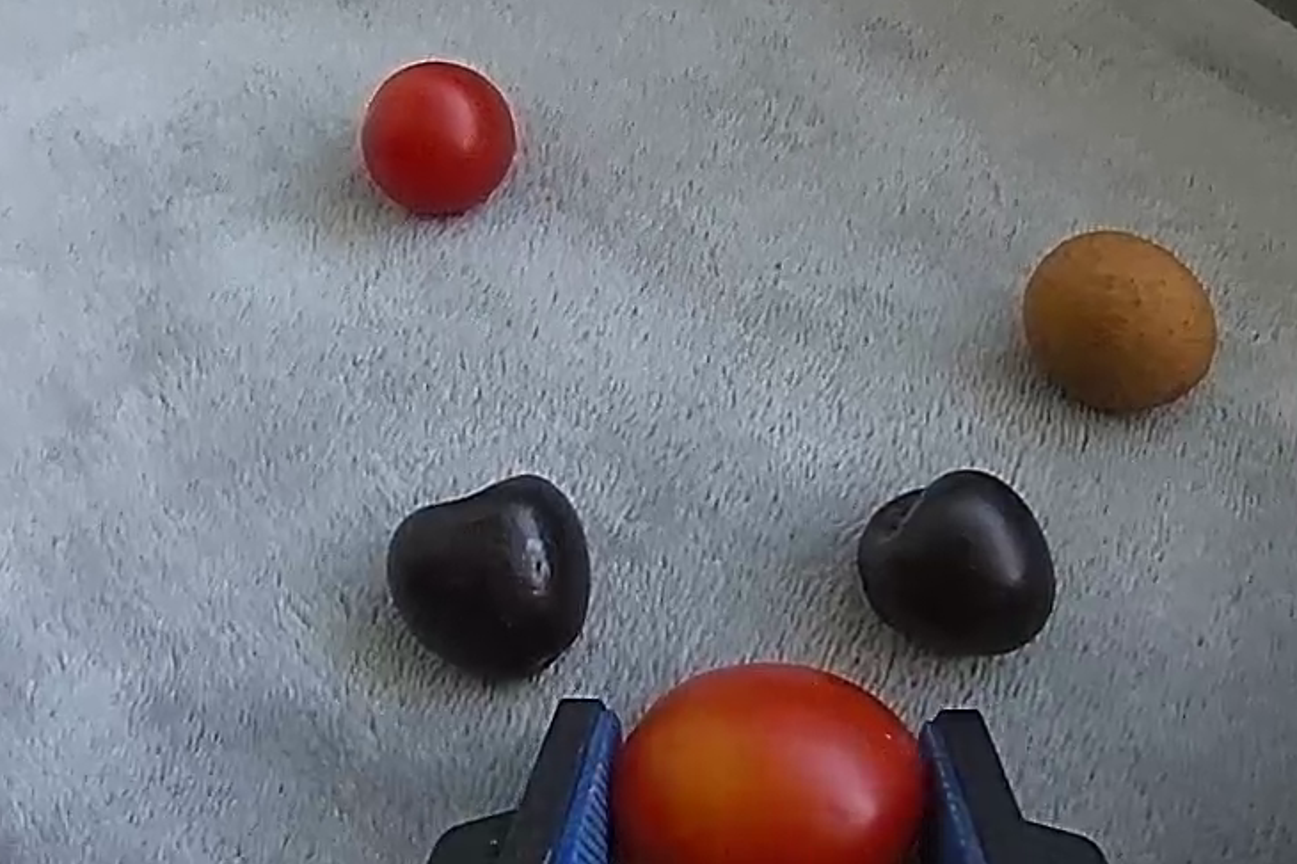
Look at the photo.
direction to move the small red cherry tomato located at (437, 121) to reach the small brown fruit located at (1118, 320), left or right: right
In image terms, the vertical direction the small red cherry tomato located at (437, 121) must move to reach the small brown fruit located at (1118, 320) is down.
